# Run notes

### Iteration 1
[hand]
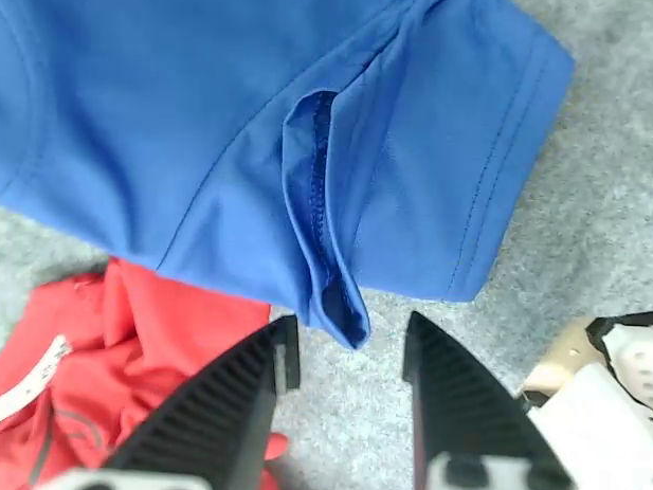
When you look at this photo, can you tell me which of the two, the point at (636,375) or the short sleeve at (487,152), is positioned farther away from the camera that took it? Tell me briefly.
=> I think the point at (636,375).

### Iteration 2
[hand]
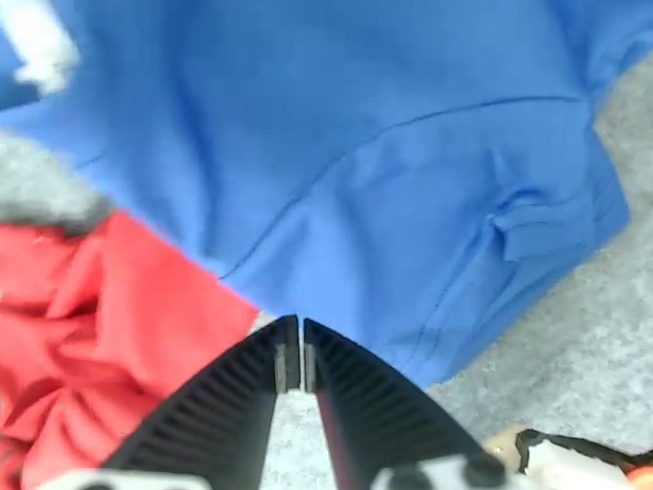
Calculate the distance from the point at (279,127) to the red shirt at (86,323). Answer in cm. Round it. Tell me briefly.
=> My estimate is 10 cm.

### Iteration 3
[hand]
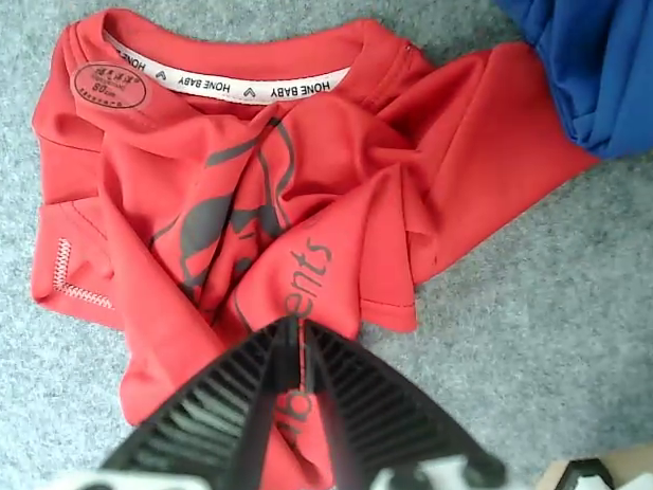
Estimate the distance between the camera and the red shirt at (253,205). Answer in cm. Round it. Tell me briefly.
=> 21 cm or so.
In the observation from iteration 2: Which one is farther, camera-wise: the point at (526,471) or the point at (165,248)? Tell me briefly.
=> It would be the point at (526,471).

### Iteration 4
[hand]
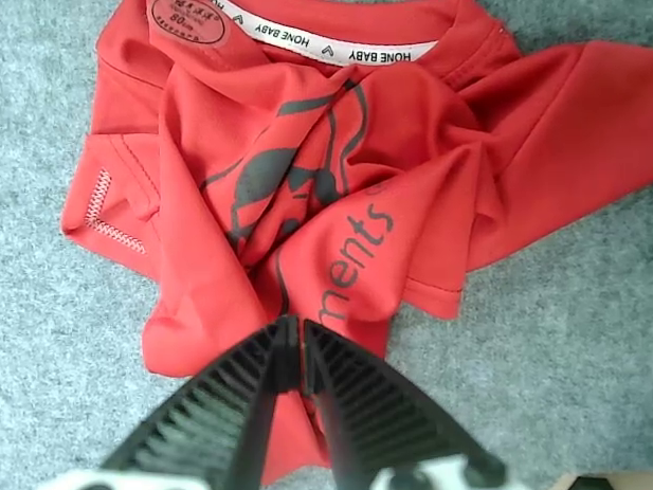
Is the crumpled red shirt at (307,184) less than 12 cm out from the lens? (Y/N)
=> N
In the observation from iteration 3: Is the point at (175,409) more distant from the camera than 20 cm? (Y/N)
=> N
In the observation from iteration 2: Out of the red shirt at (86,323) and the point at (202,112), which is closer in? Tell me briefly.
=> The point at (202,112) is the nearer one.
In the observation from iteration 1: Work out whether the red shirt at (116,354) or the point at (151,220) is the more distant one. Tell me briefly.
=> The red shirt at (116,354), it's more distant.
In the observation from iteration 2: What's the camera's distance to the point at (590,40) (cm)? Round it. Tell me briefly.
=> Looks like 15 cm.
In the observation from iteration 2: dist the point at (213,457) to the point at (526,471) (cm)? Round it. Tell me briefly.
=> Best guess: 21 cm.
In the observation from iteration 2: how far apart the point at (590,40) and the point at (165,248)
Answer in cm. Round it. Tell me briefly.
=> Around 15 cm.
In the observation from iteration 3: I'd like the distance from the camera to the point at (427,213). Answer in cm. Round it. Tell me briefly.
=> It's roughly 18 cm from the lens.
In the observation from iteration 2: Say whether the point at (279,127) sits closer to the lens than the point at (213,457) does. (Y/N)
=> N
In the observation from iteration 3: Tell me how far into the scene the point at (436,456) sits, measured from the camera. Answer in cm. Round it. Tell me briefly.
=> Roughly 8 cm.
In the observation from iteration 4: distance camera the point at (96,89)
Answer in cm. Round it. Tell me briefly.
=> 23 cm or so.
